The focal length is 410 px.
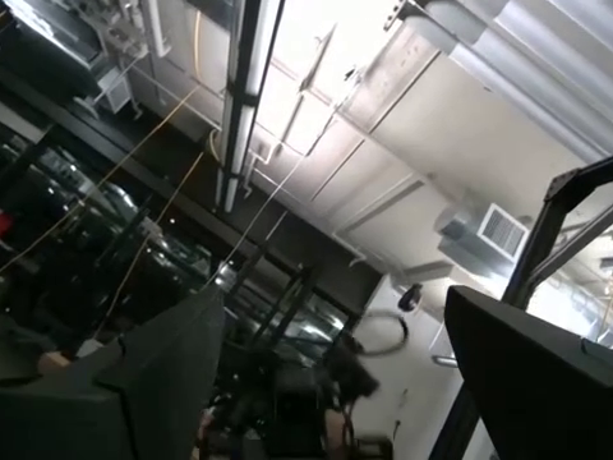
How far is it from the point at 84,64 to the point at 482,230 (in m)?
3.974

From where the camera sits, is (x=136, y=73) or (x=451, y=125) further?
(x=136, y=73)

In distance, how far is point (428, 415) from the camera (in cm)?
425.9

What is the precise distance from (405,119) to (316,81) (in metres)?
0.670

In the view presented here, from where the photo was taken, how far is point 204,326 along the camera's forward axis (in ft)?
0.290

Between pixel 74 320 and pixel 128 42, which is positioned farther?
pixel 74 320

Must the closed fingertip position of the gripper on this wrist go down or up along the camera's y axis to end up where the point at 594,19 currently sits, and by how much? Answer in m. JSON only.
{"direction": "up", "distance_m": 0.664}

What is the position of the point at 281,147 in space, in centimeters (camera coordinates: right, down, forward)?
(-22.8, -75.7, 381.1)

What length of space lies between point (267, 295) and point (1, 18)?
167.03 inches

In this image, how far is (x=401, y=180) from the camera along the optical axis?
128.83 inches

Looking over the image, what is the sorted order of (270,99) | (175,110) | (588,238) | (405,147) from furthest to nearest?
(175,110), (270,99), (405,147), (588,238)

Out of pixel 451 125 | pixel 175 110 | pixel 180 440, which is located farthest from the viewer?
pixel 175 110

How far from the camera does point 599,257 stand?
2588 mm

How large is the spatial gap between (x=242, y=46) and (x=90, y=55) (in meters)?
2.977

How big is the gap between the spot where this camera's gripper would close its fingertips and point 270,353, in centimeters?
43.8

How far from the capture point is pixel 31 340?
399.0cm

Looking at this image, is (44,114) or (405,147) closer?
(405,147)

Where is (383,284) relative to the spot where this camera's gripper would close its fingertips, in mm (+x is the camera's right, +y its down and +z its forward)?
(875, 601, 4625)

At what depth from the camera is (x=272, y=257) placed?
15.526 ft

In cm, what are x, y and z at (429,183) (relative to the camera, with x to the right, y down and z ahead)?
(91.2, -34.5, 306.4)

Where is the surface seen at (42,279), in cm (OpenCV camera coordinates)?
(-267.4, 49.9, 413.9)

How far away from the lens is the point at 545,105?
156.6 cm

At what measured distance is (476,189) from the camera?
9.408 feet

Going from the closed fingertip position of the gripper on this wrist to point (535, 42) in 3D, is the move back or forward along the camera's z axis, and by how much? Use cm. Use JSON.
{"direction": "forward", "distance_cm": 131.1}

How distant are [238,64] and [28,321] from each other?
3.568 m

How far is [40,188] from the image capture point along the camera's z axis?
4408 mm

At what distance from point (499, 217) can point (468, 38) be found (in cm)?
168.0
